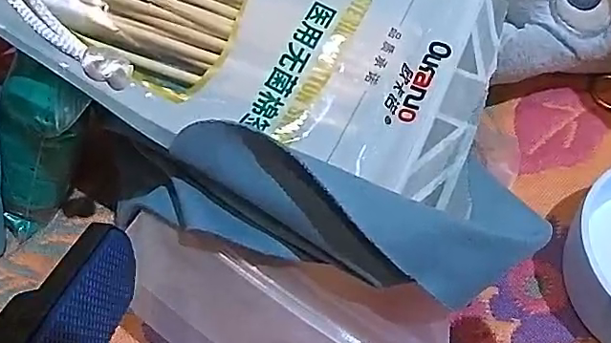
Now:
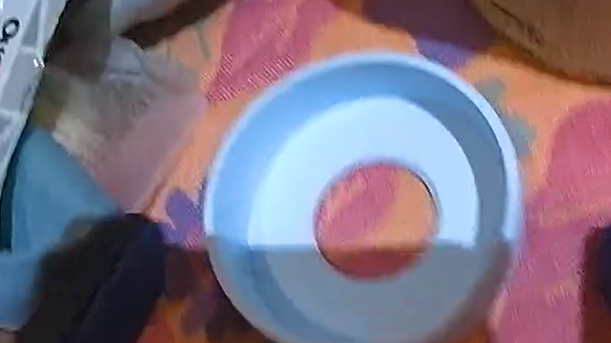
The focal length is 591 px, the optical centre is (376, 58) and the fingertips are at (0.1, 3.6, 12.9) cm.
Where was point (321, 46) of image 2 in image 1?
[605, 149]
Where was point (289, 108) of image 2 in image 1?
out of view
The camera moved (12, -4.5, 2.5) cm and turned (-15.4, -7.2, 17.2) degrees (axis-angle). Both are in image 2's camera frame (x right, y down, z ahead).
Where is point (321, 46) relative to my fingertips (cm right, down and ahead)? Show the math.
In image 1: (605, 149)
Lens distortion: large, but it mostly cancels out here
Without the rotation = (605, 149) rotated by (15.4, 7.2, -17.2) degrees = (691, -97)
Disparity in x = 691 - 321 = 370 px
Pixels from centre = 691 - 376 = 315 px
Depth = (focal length * move right - pixels from centre * move ahead) / disparity = (591 * 12 - 315 * 2.5) / 370 = (7092 - 787.5) / 370 = 6304.5 / 370 = 17.0 cm
Right of the camera = (x - centre x) * depth / focal length = (321 - 376) * 17.0 / 591 = -1.6 cm
Down from the camera = (y - centre y) * depth / focal length = (46 - 58) * 17.0 / 591 = -0.3 cm
From the fingertips = (right, down, depth) - fingertips = (-1.6, -0.3, 17.0) - (0.1, 3.6, 12.9) = (-1.7, -3.9, 4.1) cm
Would closing now pinch that exact spot? no
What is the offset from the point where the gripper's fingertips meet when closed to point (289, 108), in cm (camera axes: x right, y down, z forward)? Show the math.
In image 1: out of view, so can't triangulate
Estimated depth: about 13.8 cm
Right of the camera = (x - centre x) * depth / focal length = (289 - 376) * 13.8 / 591 = -2.0 cm
Down from the camera = (y - centre y) * depth / focal length = (108 - 58) * 13.8 / 591 = 1.2 cm
From the fingertips = (right, down, depth) - fingertips = (-2.0, 1.2, 13.8) - (0.1, 3.6, 12.9) = (-2.1, -2.4, 0.9) cm
Would closing now pinch that exact spot? no
